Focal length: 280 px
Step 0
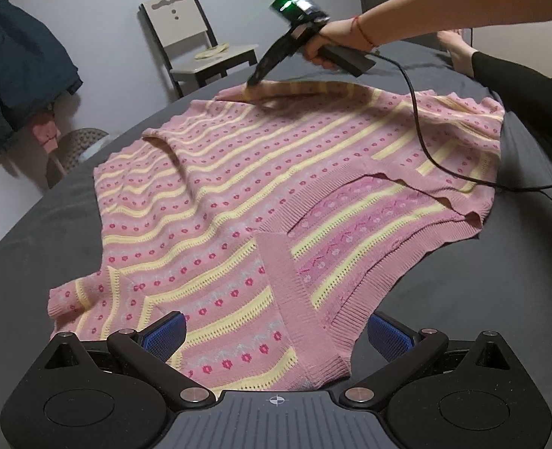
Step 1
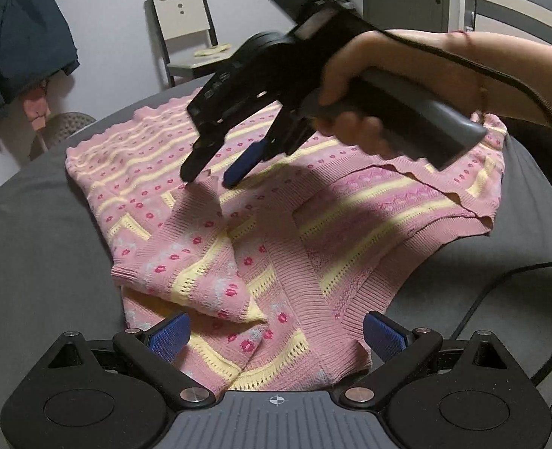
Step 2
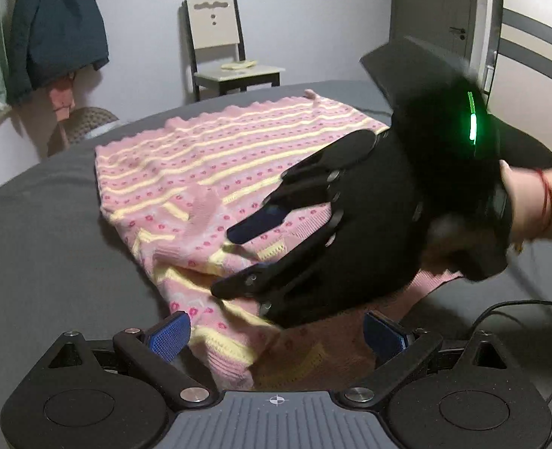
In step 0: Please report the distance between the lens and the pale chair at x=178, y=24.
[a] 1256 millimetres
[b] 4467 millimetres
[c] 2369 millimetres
a
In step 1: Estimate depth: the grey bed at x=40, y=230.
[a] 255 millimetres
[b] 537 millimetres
a
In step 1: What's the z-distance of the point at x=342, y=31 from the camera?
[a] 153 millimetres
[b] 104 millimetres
a
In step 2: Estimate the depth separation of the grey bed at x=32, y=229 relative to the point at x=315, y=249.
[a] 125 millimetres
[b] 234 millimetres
a
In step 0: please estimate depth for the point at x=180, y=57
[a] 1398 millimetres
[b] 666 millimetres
a
